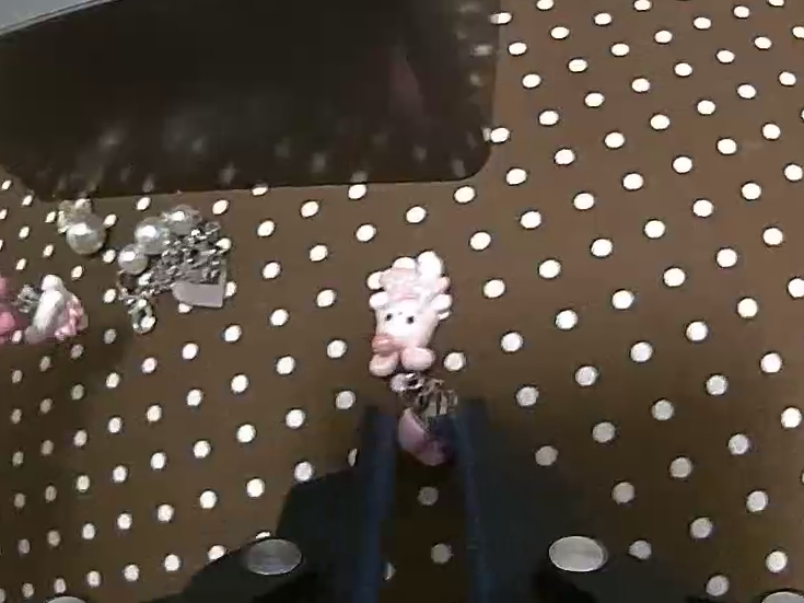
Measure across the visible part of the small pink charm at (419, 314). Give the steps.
Actual size ≈ 1.5 cm
Opposite edges: (375, 314), (449, 314)
Apparent size = 449 - 375 = 74 px
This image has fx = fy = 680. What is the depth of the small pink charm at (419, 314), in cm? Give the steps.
Depth = focal length × actual size / apparent size = 680 × 1.5 / 74 = 13.8 cm
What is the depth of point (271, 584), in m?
0.072
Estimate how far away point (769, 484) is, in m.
0.110
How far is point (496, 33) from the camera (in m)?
0.168
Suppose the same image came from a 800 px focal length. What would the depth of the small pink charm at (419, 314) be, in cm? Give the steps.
Depth = focal length × actual size / apparent size = 800 × 1.5 / 74 = 16.2 cm
